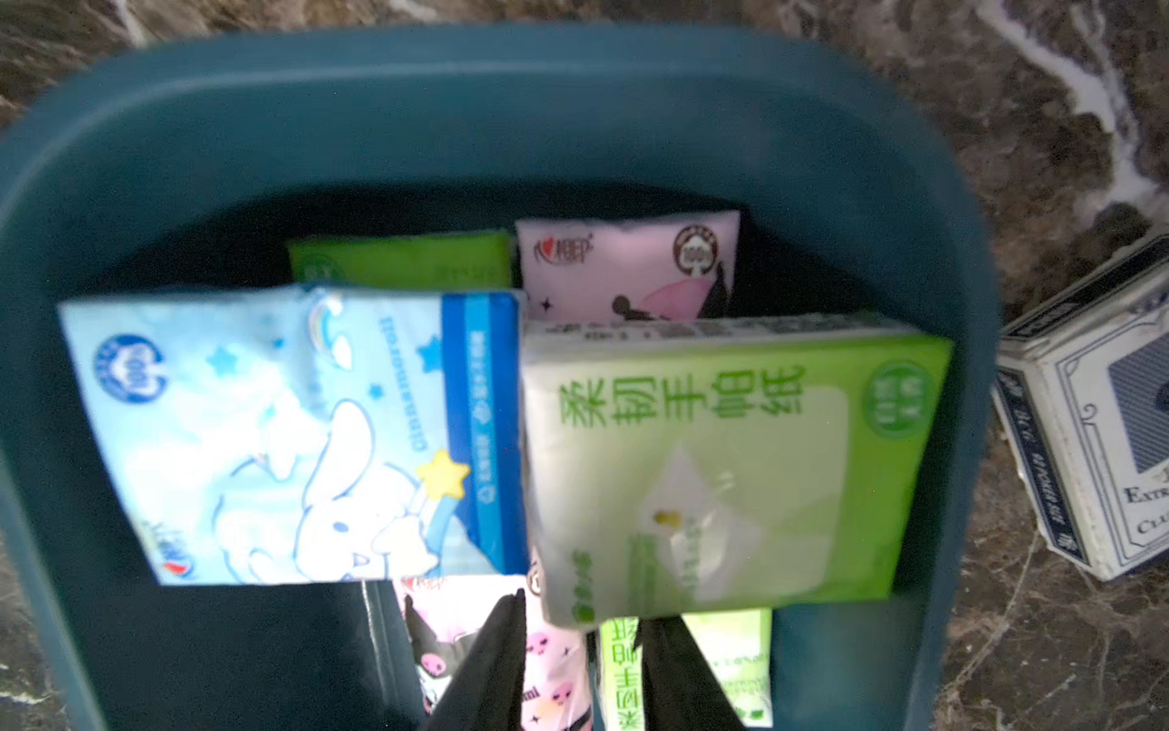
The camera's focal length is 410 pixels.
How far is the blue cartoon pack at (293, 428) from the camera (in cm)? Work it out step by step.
Real span ≈ 5.1 cm
Endpoints: (288, 287), (300, 582)
Apparent span = sqrt((300 - 288)^2 + (582 - 287)^2) = 295 px
Distance from the camera = focal length * real span / apparent span = 410 * 5.1 / 295 = 7.1 cm
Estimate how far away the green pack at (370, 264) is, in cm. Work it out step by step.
Real span ≈ 4.8 cm
Endpoints: (292, 268), (511, 259)
Apparent span = sqrt((511 - 292)^2 + (268 - 259)^2) = 219 px
Distance from the camera = focal length * real span / apparent span = 410 * 4.8 / 219 = 9.0 cm
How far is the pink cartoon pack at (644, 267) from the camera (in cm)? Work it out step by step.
Real span ≈ 4.8 cm
Endpoints: (522, 273), (734, 264)
Apparent span = sqrt((734 - 522)^2 + (273 - 264)^2) = 212 px
Distance from the camera = focal length * real span / apparent span = 410 * 4.8 / 212 = 9.3 cm
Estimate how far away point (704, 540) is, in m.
0.071
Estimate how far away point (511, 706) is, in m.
0.079
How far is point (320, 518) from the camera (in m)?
0.073
